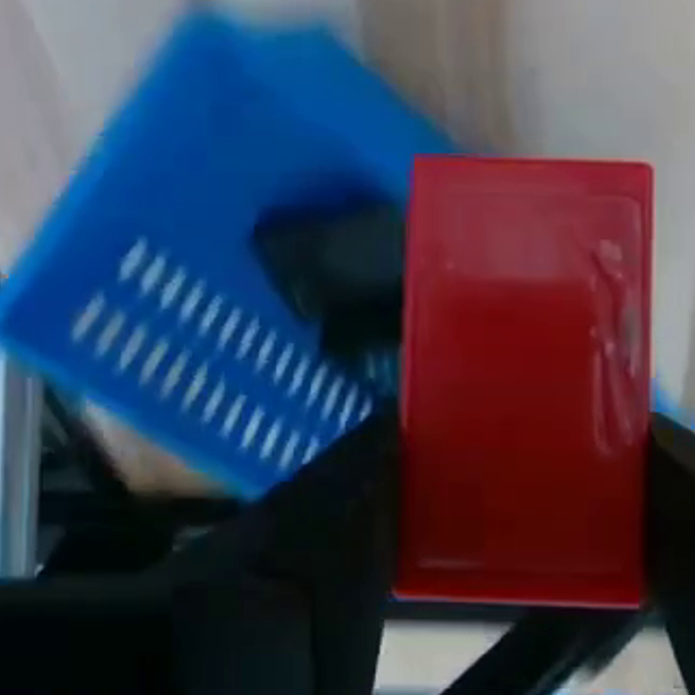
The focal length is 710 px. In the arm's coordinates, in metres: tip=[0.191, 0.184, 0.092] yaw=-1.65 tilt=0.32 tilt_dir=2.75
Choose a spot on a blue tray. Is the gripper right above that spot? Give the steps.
Blue tray: pixel (178, 350)
Where the gripper would land: (517, 438)
Error right in the picture ~ -0.100 m
Error up in the picture ~ -0.056 m, ignoring height (the point only appears above the landing spot because of the viewpoint)
Picture right, in the arm's axes = (cos(yaw), sin(yaw)) = (cos(-1.65), sin(-1.65)) = (-0.079, -0.997)
Picture up, in the arm's axes = (-sin(yaw), cos(yaw)) = (0.997, -0.079)
Move = error right * picture right + error up * picture up = -0.100 * (-0.079, -0.997) + (-0.056) * (0.997, -0.079) = (-0.048, 0.104) m
New position = tip + move = (0.191, 0.184) + (-0.048, 0.104) = (0.143, 0.288) m
Distance to move = sqrt((-0.048)**2 + 0.104**2) = 0.115 m
Lined up (within 0.02 m)? 0.115 >= 0.02, so no
